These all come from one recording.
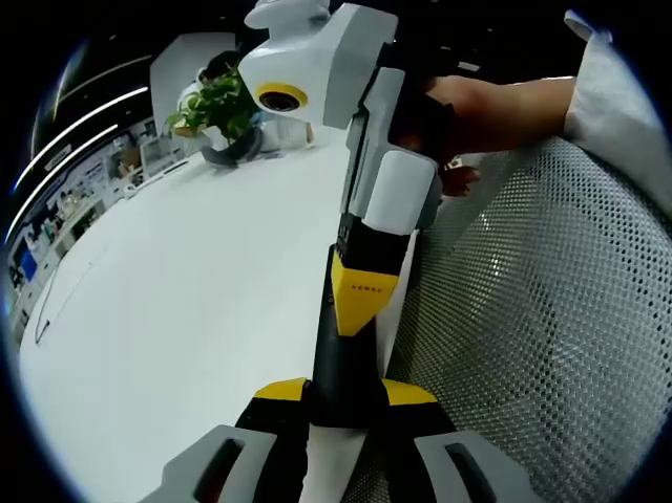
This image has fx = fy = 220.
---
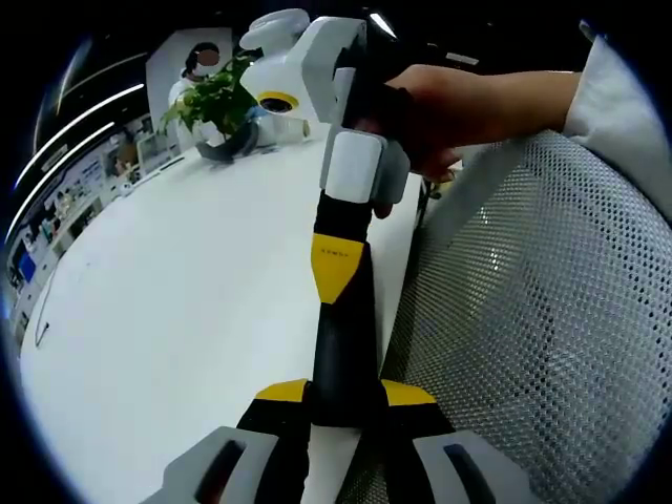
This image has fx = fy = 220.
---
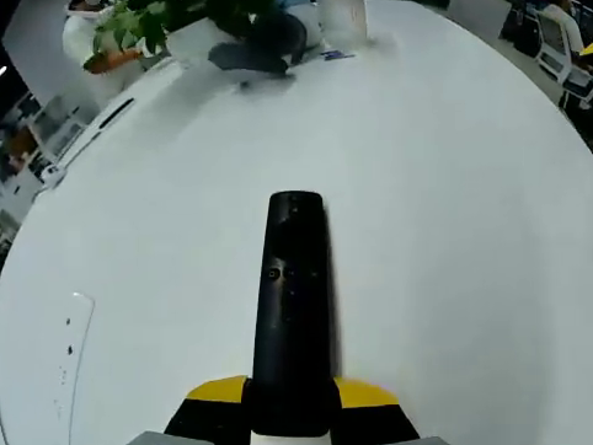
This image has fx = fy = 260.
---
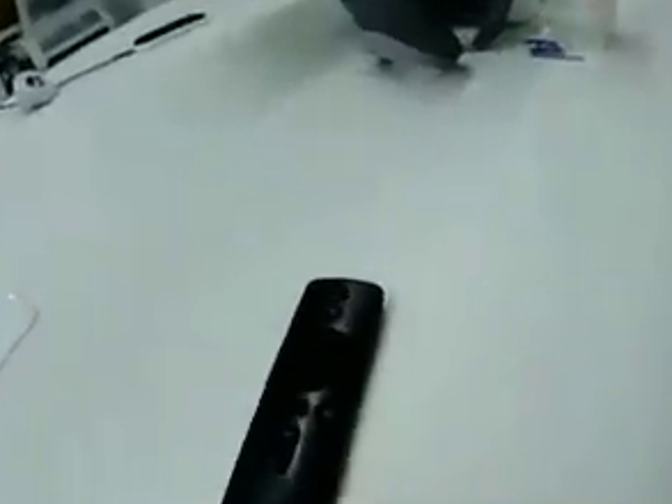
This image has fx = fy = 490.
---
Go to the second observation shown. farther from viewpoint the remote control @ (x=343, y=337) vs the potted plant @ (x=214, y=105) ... The potted plant
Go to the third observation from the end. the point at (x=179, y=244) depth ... 22.9cm
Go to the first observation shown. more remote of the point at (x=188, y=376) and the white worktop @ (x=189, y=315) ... The white worktop @ (x=189, y=315)
